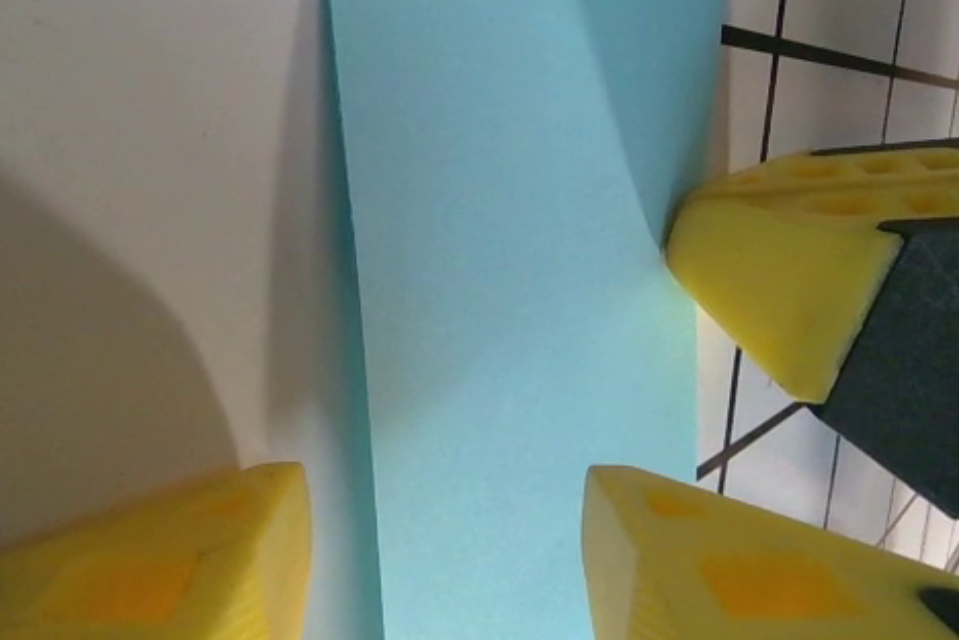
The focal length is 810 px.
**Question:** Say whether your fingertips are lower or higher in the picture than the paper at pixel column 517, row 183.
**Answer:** lower

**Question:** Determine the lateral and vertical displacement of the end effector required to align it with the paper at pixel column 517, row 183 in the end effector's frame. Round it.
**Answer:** 1 cm right; 2 cm up

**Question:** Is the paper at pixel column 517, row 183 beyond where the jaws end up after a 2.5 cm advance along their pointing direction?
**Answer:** yes

